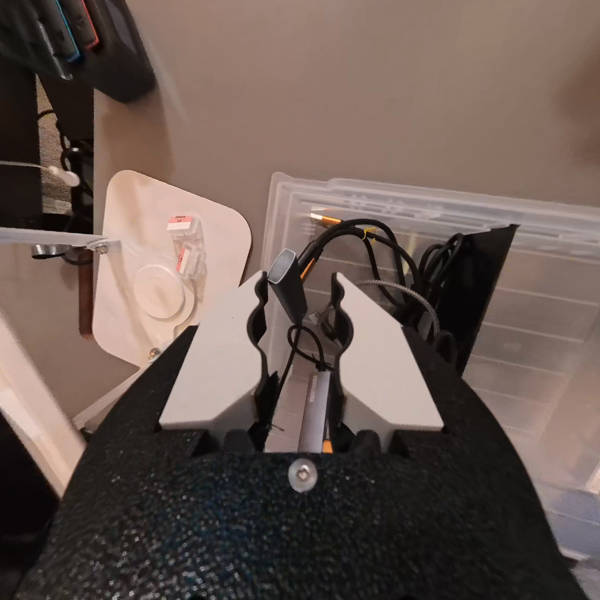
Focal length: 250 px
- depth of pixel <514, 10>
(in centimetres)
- The depth is 18.2 centimetres.
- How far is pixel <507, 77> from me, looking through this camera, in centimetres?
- Its depth is about 19.2 centimetres.
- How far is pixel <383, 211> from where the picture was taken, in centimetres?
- It's roughly 17.6 centimetres from the lens.
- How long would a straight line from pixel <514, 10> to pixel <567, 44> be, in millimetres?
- Roughly 45 millimetres in a straight line.
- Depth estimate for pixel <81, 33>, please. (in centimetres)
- Its depth is about 18.8 centimetres.
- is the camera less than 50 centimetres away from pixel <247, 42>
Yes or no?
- yes
